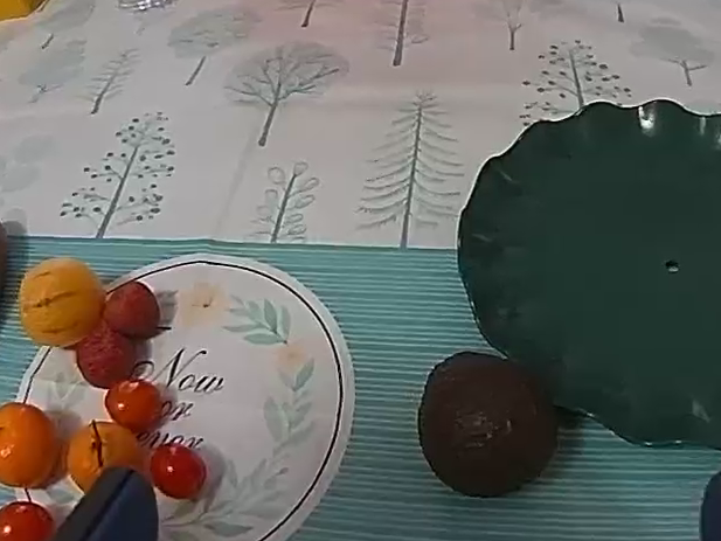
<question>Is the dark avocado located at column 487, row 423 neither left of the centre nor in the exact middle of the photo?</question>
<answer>Yes.</answer>
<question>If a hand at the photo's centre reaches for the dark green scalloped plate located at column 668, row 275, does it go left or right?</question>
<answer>Right.</answer>
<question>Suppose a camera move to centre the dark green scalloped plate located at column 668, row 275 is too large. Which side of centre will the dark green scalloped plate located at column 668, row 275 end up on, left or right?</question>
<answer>Left.</answer>
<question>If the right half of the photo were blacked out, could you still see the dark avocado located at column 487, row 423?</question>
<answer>No.</answer>
